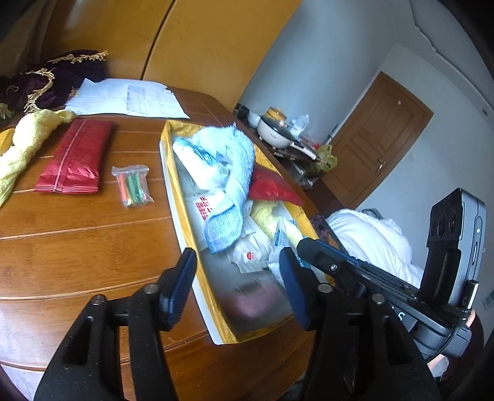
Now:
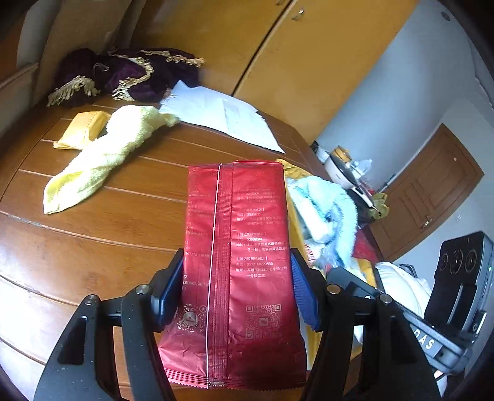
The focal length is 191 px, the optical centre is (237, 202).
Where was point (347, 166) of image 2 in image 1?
[281, 123]
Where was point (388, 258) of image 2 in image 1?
[348, 206]
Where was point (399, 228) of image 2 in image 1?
[353, 176]
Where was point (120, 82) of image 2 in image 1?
[28, 96]
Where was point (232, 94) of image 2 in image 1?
[141, 78]
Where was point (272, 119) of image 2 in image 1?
[184, 92]
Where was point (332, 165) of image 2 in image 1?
[265, 126]
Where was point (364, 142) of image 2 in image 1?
[298, 99]
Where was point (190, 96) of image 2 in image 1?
[94, 90]
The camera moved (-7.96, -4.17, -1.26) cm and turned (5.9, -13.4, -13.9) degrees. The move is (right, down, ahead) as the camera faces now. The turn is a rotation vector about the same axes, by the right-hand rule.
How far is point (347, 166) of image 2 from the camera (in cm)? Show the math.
Match in image 1: (281, 123)
Lens distortion: too large to triangulate
Estimated depth ≈ 115.3 cm
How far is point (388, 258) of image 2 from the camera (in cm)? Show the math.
Match in image 1: (348, 206)
Lens distortion: too large to triangulate
Estimated depth ≈ 199.8 cm
